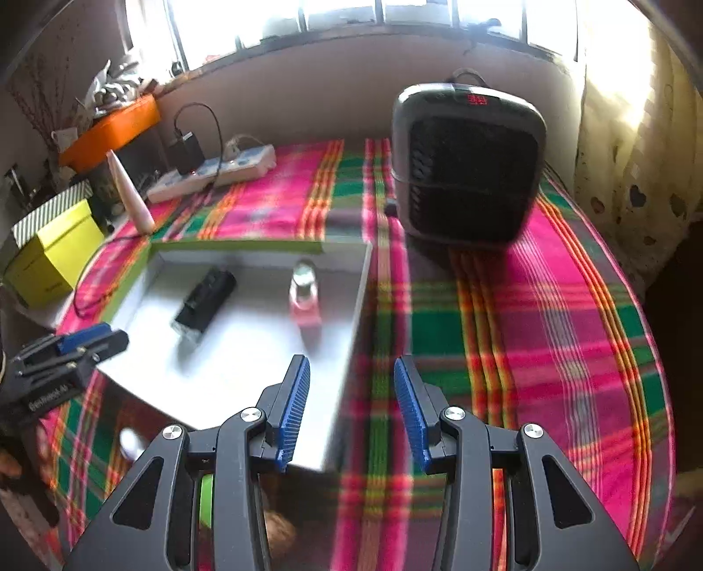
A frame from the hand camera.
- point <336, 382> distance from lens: 6.4in
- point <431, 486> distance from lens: 4.6in
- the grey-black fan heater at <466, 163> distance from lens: 6.2in
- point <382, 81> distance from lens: 14.6in
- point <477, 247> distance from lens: 8.3in
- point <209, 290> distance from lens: 7.8in
